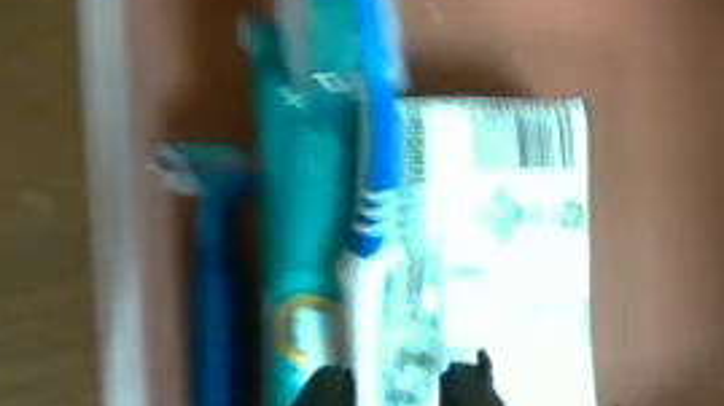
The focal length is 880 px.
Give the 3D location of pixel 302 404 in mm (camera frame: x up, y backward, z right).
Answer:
(-19, -86, -5)

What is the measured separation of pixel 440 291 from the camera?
204 mm

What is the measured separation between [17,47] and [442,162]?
11.1 cm

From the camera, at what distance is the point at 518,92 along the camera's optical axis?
235 millimetres

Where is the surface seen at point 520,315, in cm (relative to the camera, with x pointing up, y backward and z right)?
(-2.6, -20.6, 3.7)

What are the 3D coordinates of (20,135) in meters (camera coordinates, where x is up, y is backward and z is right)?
(0.017, -0.221, -0.085)

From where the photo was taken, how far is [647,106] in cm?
23.9

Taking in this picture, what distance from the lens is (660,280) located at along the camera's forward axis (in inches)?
9.45

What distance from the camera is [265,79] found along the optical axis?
201 millimetres

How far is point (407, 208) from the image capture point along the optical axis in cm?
20.3

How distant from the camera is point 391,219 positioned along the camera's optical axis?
0.198 m

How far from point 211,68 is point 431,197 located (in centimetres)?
6.7

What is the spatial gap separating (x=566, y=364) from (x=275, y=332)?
68mm

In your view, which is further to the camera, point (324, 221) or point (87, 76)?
point (87, 76)

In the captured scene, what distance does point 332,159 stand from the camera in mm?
198

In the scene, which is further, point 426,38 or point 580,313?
point 426,38

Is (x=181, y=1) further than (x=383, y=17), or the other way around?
(x=181, y=1)

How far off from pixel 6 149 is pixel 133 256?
0.100 meters

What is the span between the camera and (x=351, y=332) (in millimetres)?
200

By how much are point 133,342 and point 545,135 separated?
0.363ft

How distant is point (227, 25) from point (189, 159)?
0.044 m
